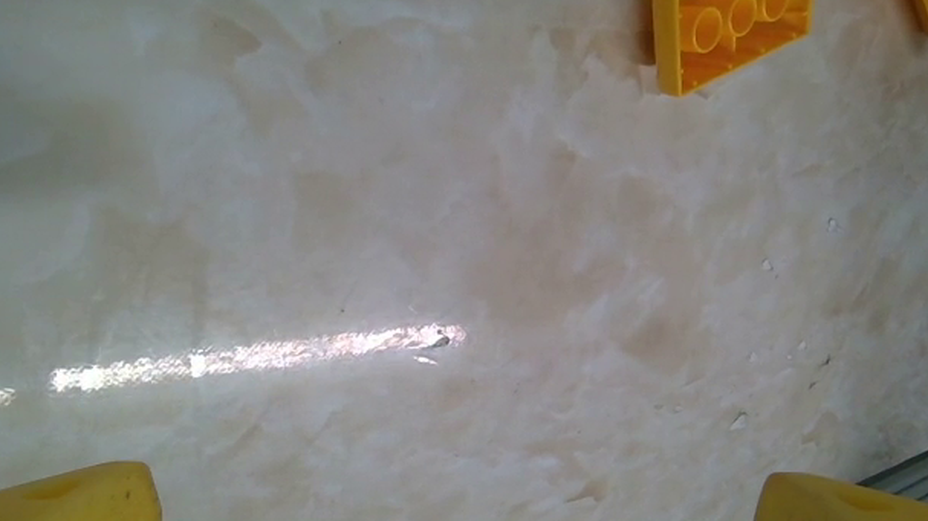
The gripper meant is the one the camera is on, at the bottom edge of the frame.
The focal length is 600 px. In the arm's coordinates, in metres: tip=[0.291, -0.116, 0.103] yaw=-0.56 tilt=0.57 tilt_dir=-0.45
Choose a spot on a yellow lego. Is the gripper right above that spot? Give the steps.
Yellow lego: at (734, 9)
Going straight down, the gripper lands at: (278, 294)
Offset right in the image ≈ 0.145 m
Offset up in the image ≈ 0.073 m
Image right, in the arm's axes = (cos(yaw), sin(yaw)) = (cos(-0.56), sin(-0.56)) = (0.847, -0.531)
Image up, in the arm's axes = (-sin(yaw), cos(yaw)) = (0.531, 0.847)
Move = offset right · image right + offset up · image up = 0.145 · (0.847, -0.531) + 0.073 · (0.531, 0.847) = (0.162, -0.015) m
Goal = tip + move = (0.291, -0.116) + (0.162, -0.015) = (0.453, -0.131) m
Distance to move = √(0.162² + (-0.015)²) = 0.163 m
Lined up (within 0.02 m)? 0.163 ≥ 0.02, so no
